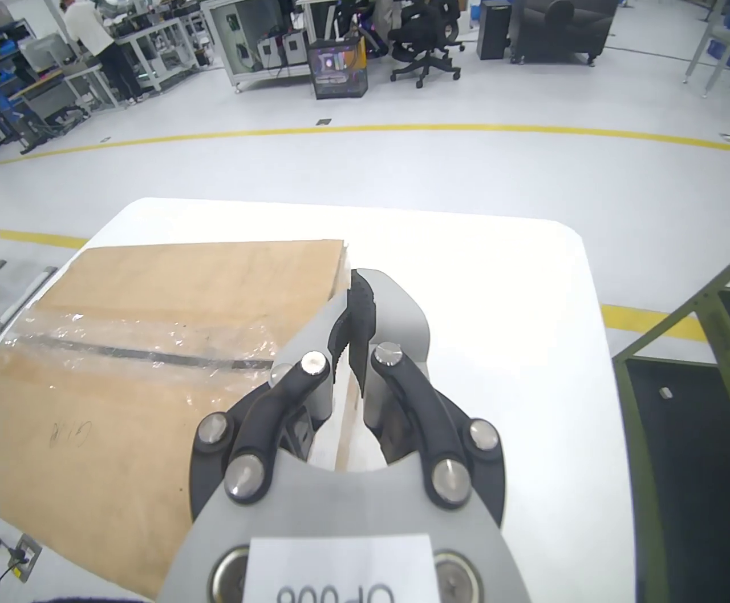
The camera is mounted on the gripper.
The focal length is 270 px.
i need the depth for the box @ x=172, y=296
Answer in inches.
9.2 in

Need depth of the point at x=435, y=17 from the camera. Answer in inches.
79.0 in

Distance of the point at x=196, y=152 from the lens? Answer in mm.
2246 mm

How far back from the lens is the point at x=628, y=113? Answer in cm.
173.5 cm

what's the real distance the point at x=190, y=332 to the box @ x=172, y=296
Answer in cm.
4.9 cm

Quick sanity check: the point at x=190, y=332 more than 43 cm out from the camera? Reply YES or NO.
NO

